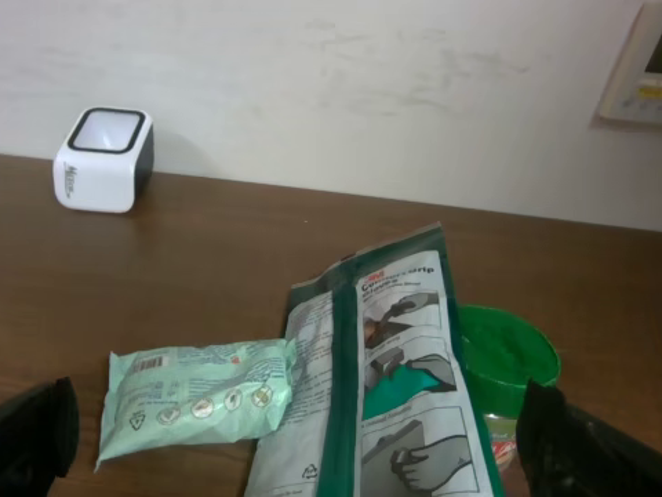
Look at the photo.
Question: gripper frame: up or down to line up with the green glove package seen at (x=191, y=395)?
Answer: down

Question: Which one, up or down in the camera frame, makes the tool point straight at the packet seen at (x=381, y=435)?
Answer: down

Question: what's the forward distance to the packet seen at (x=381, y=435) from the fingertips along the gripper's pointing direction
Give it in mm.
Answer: 82

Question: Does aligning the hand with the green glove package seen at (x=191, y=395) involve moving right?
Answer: nope

